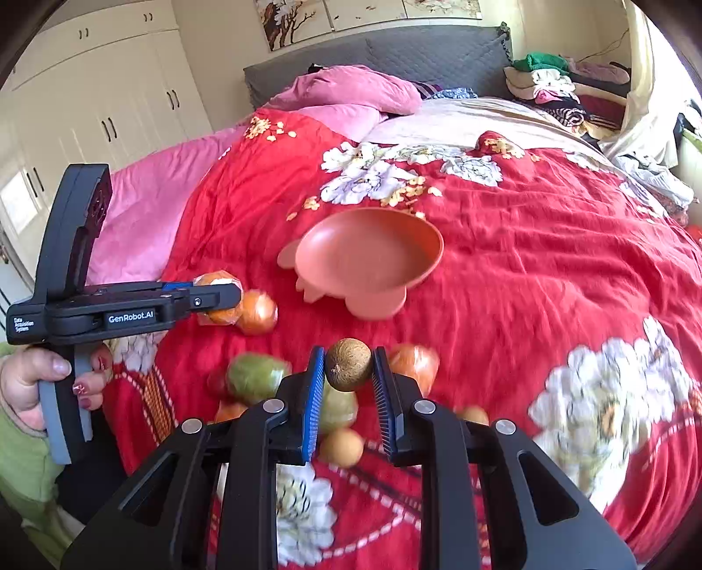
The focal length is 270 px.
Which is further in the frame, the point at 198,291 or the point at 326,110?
the point at 326,110

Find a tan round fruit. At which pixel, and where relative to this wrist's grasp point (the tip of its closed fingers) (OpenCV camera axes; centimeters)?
(342,447), offset (-0.4, 6.0, 1.4)

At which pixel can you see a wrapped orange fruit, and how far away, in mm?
[415,364], 157 mm

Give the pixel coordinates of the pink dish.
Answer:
(368, 259)

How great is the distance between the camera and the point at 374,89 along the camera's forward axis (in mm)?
783

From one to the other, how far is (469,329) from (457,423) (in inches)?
5.26

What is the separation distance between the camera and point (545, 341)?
5.95 inches

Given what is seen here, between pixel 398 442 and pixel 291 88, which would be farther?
pixel 291 88

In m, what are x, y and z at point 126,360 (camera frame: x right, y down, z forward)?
(-0.276, 0.090, 0.243)

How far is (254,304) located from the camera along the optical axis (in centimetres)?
23.0

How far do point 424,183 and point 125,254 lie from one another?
0.489 m

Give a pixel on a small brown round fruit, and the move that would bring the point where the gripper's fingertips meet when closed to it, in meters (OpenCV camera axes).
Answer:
(348, 364), offset (-0.001, -0.005, -0.019)

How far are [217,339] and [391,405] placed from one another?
21.9cm

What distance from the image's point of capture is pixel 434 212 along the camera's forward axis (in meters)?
0.299

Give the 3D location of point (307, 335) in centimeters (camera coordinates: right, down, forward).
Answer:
(-3.4, 4.0, 22.5)

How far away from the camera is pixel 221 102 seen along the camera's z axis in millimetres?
2024

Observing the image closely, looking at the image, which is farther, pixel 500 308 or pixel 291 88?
pixel 291 88

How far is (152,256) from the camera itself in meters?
0.362

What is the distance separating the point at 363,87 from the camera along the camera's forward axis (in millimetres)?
767

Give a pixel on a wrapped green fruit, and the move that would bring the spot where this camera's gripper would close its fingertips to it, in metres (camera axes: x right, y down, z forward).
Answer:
(257, 379), offset (-0.067, 0.030, 0.051)

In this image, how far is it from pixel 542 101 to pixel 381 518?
1.792 m

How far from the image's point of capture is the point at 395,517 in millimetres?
112
